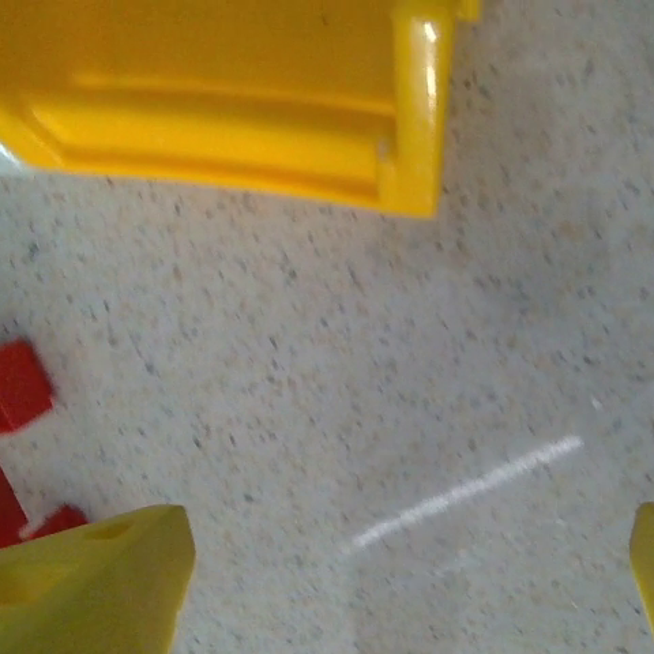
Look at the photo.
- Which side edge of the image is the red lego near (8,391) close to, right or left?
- left
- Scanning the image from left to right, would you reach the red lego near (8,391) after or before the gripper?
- before
